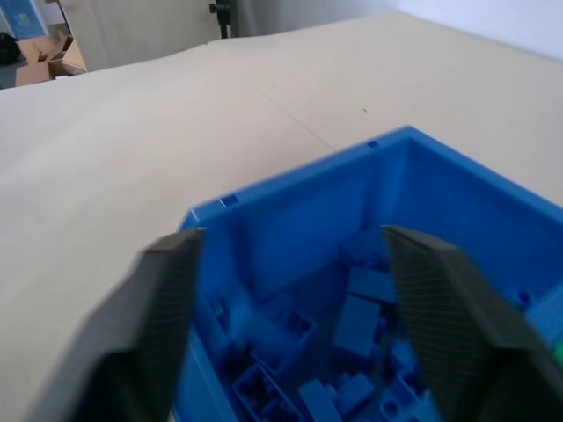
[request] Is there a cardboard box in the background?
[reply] Yes, there is an open cardboard box in the background.
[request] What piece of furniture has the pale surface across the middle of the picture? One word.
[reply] Table
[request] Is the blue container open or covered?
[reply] The blue container is open at the top.
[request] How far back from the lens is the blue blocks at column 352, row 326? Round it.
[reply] 19cm
